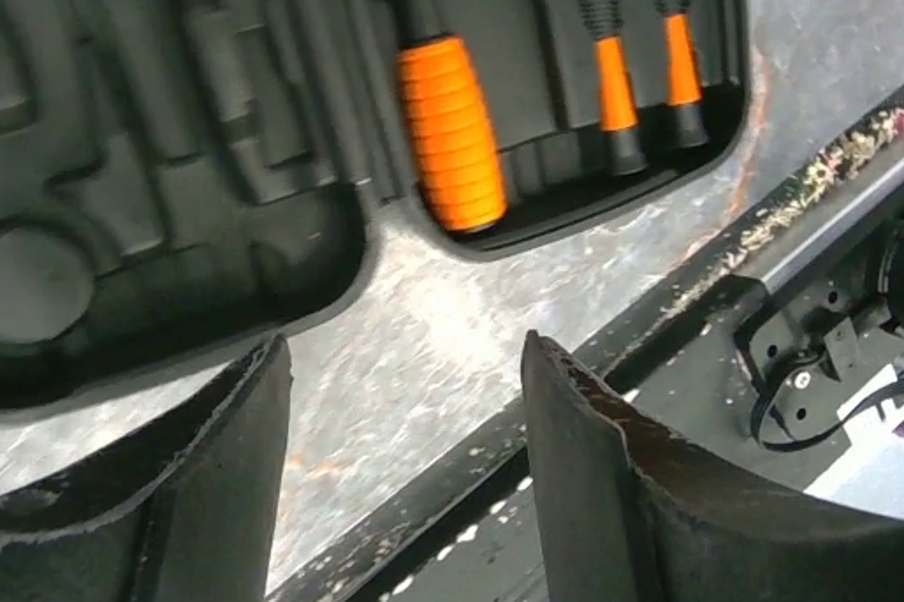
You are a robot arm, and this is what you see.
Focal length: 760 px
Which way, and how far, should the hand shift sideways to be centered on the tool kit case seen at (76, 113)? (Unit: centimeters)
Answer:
left by 9.8
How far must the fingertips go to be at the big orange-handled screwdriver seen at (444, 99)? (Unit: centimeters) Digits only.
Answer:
11.7
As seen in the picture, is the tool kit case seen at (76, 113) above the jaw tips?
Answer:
yes
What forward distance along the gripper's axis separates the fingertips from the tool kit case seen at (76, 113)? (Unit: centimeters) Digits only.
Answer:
9.7
